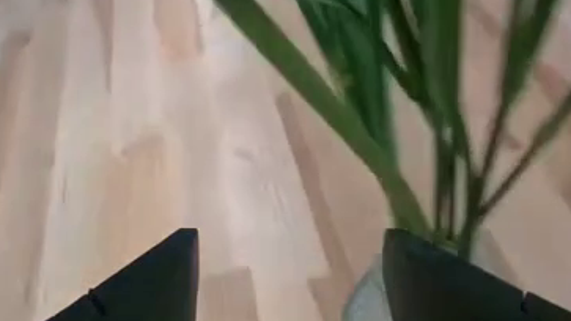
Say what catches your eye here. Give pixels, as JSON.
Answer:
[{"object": "green stems", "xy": [430, 125]}]

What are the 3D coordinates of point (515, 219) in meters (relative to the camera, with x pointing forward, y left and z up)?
(0.284, -0.124, -0.032)

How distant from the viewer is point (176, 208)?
333 mm

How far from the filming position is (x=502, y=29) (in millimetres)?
387

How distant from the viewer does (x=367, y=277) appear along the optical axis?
275 mm

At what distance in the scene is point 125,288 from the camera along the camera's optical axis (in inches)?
2.92

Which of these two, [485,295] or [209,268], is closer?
[485,295]

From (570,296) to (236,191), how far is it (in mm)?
193

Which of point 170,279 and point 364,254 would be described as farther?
point 364,254

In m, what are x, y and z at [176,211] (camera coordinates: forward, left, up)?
(0.331, 0.071, -0.034)

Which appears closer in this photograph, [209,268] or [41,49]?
[209,268]

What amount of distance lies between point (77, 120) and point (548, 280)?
1.154 ft

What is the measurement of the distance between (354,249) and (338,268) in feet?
0.047

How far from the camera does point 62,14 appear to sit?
0.539 meters

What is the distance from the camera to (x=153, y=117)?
1.304 feet

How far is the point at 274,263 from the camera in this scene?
0.293 meters

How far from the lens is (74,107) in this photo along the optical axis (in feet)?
1.395

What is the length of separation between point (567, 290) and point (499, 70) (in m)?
0.164
